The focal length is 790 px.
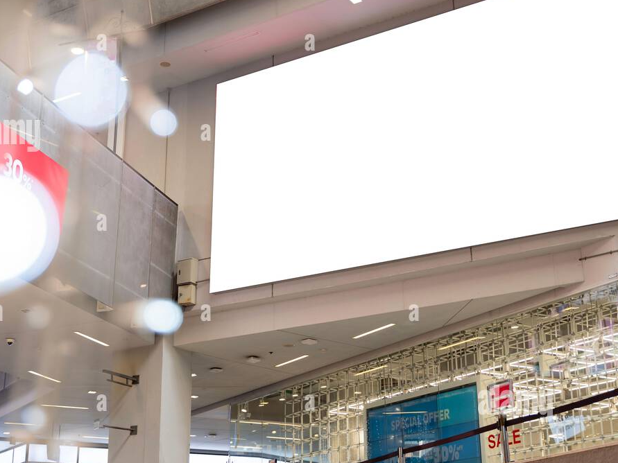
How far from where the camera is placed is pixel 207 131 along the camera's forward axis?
14.7 m

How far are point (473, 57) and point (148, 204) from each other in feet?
19.3

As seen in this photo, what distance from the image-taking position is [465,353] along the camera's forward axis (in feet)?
41.4

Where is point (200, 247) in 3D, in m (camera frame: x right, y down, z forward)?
(-1.94, 0.28, 13.99)

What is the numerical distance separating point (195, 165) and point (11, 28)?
12.4m

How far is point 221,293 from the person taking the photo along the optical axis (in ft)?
43.8

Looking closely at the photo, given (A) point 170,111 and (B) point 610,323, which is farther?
(A) point 170,111

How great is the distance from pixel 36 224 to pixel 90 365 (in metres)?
4.18

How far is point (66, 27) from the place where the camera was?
5.63 m

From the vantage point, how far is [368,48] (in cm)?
1321

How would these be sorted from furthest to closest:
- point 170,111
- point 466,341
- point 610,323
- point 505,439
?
1. point 170,111
2. point 466,341
3. point 610,323
4. point 505,439

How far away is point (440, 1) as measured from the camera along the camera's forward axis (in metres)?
12.9

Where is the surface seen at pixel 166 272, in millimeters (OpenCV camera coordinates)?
(-2484, 711, 13709)

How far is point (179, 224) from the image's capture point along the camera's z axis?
1428 centimetres

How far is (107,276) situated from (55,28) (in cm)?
654

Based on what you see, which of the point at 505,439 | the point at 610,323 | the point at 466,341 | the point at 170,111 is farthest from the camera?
the point at 170,111

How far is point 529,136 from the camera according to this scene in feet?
37.4

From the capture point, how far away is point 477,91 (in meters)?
12.0

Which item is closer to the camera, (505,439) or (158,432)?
(505,439)

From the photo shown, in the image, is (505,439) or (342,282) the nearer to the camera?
(505,439)

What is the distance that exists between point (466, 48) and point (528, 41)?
0.97 metres

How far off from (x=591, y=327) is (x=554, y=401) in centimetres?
118

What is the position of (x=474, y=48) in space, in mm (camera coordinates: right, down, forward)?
(2543, -2813, 12189)
